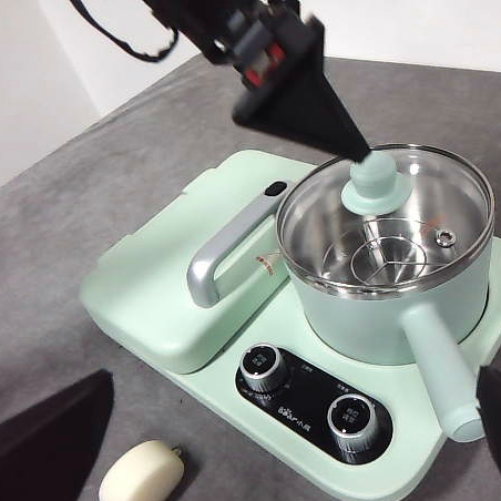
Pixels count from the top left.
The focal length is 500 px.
Prompt: How much distance separates the camera from the steamer at (391,259)? Tell me briefly.
Response: I'd estimate 0.373 meters.

Prompt: Do we move right or left to line up with the steamer at (391,259)? Tell me briefly.
Response: Right for the steamer at (391,259).

